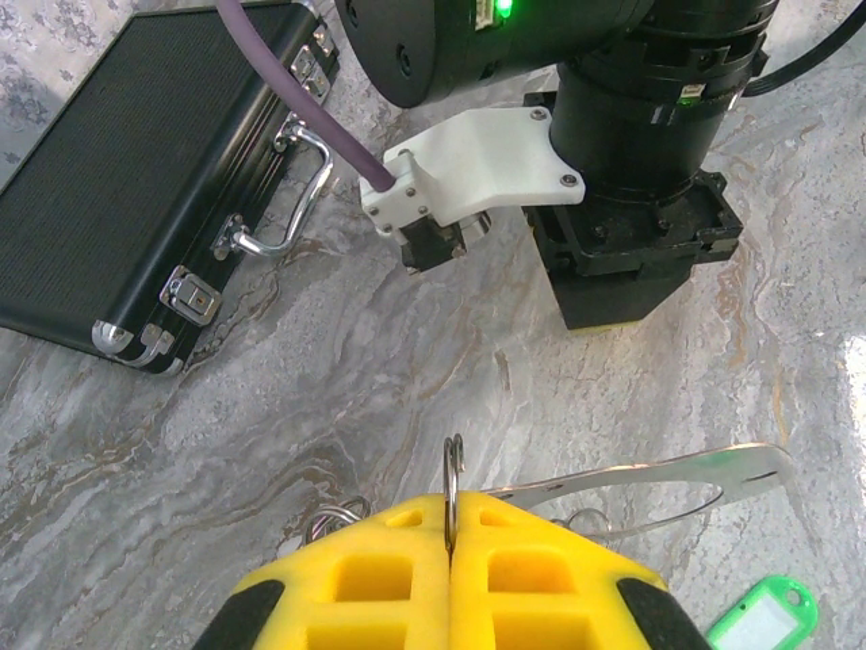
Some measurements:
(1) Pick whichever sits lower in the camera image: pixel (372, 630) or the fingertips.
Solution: pixel (372, 630)
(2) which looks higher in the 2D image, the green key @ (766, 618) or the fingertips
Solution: the fingertips
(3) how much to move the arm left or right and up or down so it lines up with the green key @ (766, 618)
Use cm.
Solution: right 12.8 / down 12.3
